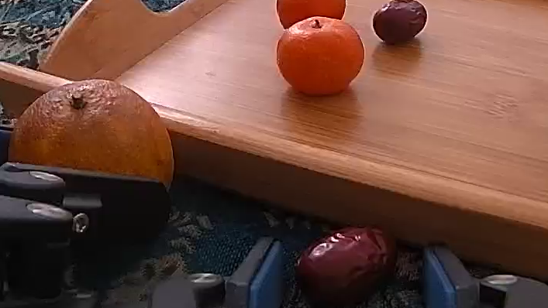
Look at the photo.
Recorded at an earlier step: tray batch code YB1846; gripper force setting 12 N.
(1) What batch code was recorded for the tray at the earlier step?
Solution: The batch code recorded for the tray was YB1846.
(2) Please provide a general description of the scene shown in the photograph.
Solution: A wooden tray rests on a dark patterned cloth and holds two orange citrus fruits and a small dark red fruit. In front of the tray, a wrinkled dark red fruit lies between two blue-padded gripper fingers. At the left, a larger brownish-orange fruit is seen behind a black mechanical part.
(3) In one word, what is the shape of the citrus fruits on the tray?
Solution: Round
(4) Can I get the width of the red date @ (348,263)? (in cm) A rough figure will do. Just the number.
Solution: 3
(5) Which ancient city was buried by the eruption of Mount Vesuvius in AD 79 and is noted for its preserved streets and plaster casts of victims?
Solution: Pompeii
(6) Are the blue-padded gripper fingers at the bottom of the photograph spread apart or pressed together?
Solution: Spread apart
